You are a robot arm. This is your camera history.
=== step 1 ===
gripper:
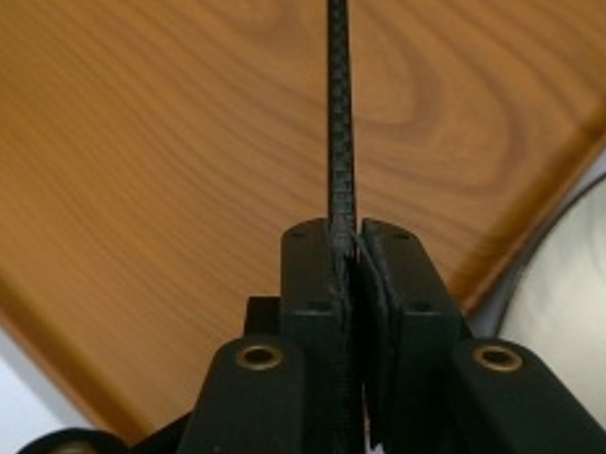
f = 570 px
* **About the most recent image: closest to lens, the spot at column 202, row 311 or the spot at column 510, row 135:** spot at column 202, row 311
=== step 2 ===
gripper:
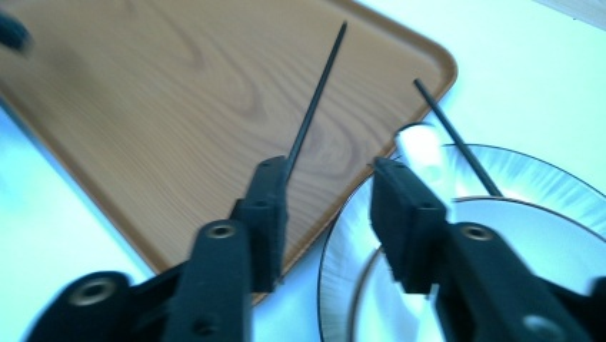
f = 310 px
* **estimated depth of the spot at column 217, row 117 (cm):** 23.0
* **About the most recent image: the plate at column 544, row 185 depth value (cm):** 18.3
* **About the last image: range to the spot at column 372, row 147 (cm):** 21.8
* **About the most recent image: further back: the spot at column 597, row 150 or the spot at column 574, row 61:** spot at column 574, row 61
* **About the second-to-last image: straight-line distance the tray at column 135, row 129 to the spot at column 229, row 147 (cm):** 2.9
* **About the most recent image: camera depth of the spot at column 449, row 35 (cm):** 27.6
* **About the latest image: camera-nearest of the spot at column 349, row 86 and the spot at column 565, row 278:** spot at column 565, row 278
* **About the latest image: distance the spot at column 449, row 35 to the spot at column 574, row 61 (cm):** 10.4
